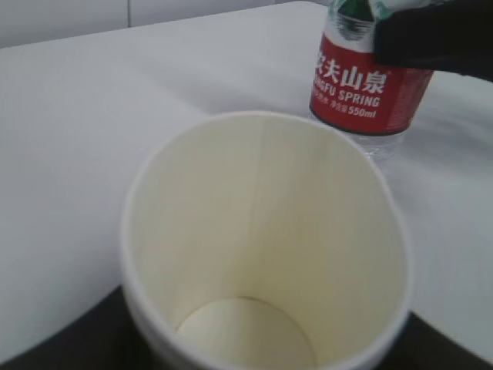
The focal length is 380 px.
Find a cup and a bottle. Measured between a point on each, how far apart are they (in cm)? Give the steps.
Cup: pixel (266, 256), depth ≈ 14.0 cm
Bottle: pixel (363, 98), depth ≈ 19.7 cm
Gap in the image plane ≈ 8.8 cm
Depth gap = 19.7 - 14.0 = 5.7 cm
Straight-line distance = √(gap in the image plane² + depth gap²) = √(8.8² + 5.7²) = 10.5 cm
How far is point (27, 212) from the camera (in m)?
0.184
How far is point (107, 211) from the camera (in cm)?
19.2
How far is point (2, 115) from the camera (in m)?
0.247
